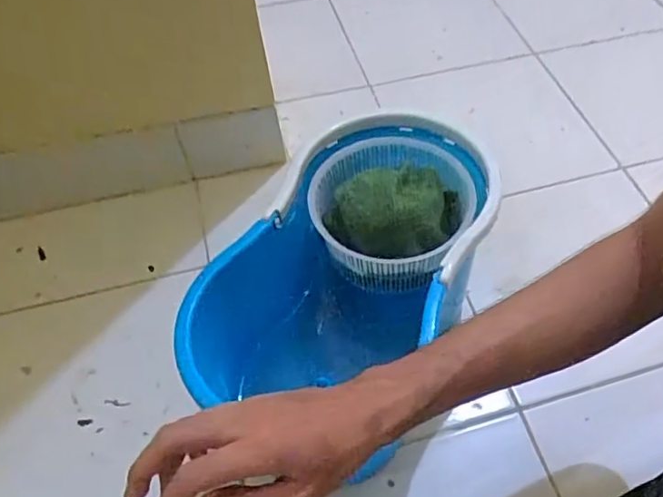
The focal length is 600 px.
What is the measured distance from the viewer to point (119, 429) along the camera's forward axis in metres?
0.64

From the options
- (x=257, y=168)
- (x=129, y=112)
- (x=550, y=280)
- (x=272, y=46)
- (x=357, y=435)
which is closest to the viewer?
(x=357, y=435)

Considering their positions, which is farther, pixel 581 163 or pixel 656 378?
pixel 581 163

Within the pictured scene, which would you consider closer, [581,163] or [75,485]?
[75,485]

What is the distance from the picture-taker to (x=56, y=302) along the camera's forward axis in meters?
0.76

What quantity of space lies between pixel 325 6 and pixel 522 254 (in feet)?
1.94

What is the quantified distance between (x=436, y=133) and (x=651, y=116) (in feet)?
2.29

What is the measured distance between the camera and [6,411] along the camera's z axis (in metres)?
0.67

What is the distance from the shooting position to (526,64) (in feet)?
3.24

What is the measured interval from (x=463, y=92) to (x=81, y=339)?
25.47 inches

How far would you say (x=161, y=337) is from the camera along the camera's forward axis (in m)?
0.70

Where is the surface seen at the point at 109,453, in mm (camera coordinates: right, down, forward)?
(-226, 212, 635)

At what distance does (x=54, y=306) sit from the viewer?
2.457 ft

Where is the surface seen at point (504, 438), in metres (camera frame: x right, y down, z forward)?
(0.182, 0.199, 0.599)

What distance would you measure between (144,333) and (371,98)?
518 mm

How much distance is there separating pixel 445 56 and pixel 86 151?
1.902 feet

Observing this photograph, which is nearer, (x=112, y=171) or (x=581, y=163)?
(x=112, y=171)

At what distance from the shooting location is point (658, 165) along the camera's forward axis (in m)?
0.83

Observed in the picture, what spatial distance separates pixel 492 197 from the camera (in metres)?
0.54

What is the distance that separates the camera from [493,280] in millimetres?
844

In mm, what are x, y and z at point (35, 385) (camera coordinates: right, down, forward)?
(-324, 153, 695)

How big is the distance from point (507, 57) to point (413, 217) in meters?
0.54

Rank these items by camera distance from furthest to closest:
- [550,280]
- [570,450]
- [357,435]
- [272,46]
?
1. [272,46]
2. [570,450]
3. [550,280]
4. [357,435]
